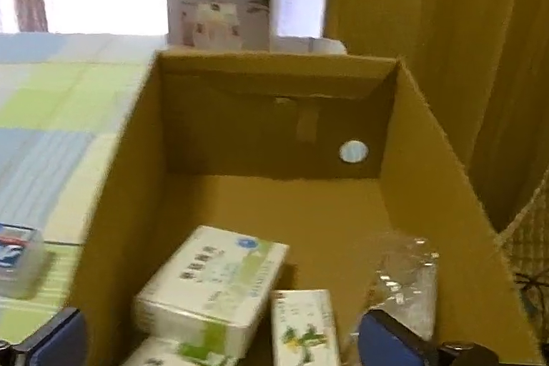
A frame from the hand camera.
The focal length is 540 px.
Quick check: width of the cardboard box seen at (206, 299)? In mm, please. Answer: 73 millimeters.
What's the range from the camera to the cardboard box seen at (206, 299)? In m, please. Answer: 0.32 meters.
